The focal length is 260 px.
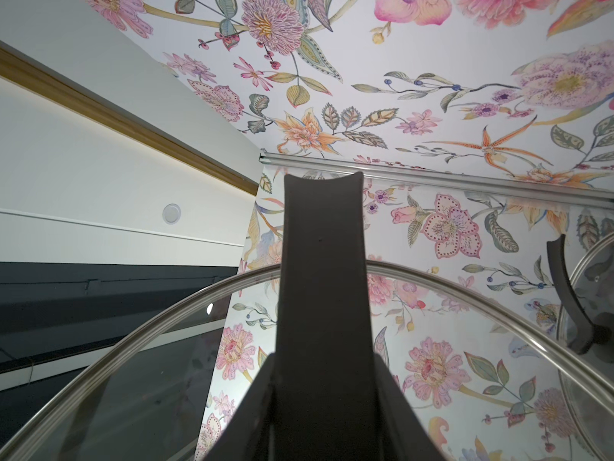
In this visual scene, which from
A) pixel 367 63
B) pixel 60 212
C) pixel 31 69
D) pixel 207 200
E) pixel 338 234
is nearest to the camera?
pixel 338 234

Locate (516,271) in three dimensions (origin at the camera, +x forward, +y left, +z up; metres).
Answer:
(0.603, -0.516, -0.092)

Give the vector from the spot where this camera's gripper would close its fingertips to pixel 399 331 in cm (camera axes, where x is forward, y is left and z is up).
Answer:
(60.2, -24.9, -20.9)

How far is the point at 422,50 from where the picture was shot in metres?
0.327

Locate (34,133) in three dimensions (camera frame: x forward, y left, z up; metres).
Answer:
(1.211, 1.215, 0.403)

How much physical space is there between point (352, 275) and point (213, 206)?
7.169 ft

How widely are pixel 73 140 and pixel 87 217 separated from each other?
373 mm

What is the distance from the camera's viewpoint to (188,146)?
5.995 feet

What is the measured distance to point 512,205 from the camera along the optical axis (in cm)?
62.0

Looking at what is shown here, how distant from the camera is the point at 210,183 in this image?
6.697 ft

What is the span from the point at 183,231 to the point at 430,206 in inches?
70.21

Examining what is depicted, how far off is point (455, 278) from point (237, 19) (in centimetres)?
69.7

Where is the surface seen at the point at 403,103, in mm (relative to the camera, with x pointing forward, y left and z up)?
(444, -174, 213)

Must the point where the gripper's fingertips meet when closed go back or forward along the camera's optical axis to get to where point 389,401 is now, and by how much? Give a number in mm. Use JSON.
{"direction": "back", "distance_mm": 25}

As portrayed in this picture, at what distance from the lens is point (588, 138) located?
39.0cm

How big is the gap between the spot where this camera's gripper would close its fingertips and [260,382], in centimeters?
2.6

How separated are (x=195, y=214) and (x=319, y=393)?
2.120 m

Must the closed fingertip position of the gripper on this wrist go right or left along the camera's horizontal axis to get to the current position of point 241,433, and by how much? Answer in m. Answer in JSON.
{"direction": "left", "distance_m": 0.022}

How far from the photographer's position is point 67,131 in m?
1.300

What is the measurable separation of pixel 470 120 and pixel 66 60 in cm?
171.6

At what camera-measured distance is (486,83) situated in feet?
1.147

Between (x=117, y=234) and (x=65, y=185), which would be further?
(x=117, y=234)

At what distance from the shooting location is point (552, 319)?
1.857 feet

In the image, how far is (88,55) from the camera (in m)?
1.296

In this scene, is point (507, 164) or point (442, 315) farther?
point (442, 315)

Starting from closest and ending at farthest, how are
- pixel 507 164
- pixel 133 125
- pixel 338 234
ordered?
pixel 338 234
pixel 507 164
pixel 133 125

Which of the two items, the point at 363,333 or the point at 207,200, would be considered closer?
the point at 363,333
